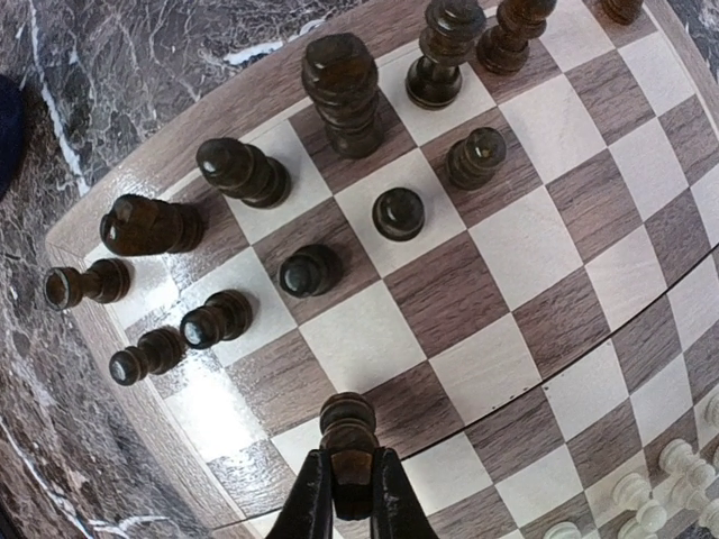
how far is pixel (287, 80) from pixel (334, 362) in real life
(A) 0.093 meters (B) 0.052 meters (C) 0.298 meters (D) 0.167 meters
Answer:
A
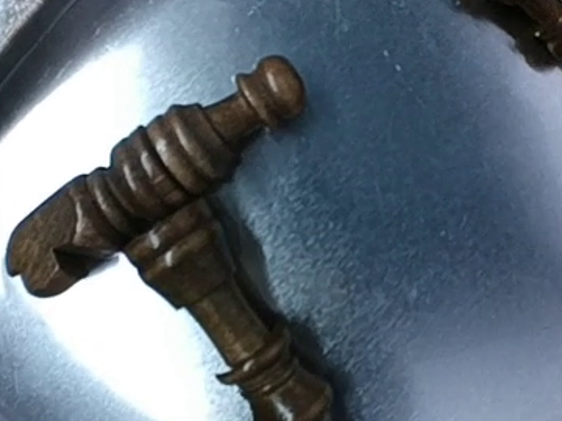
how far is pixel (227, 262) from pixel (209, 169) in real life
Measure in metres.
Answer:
0.017 meters
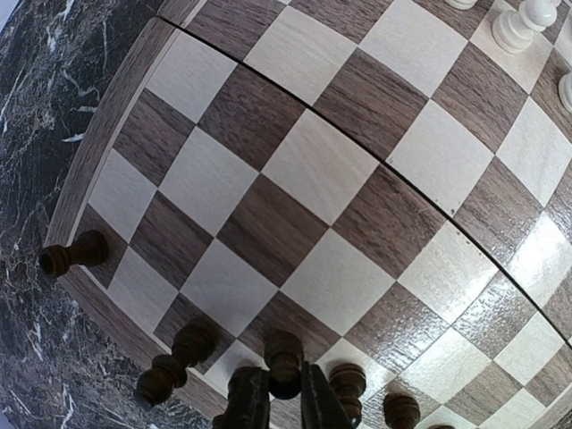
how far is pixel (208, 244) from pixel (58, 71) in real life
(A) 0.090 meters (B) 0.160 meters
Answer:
B
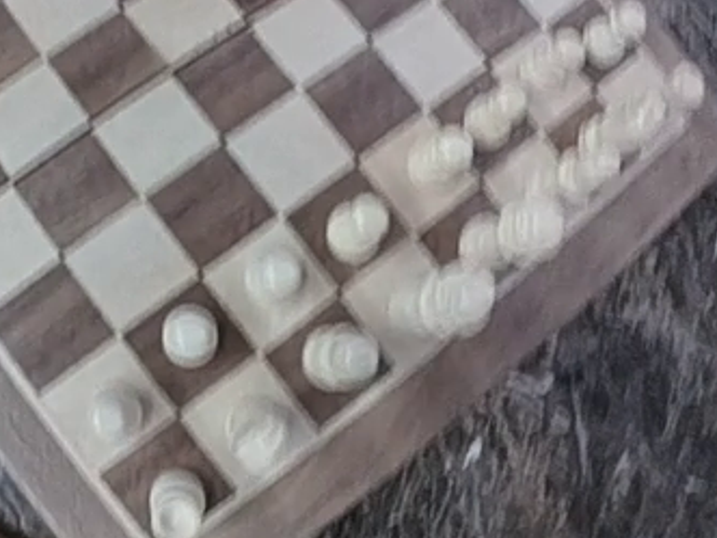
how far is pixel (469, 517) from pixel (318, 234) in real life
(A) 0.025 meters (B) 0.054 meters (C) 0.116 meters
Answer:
C
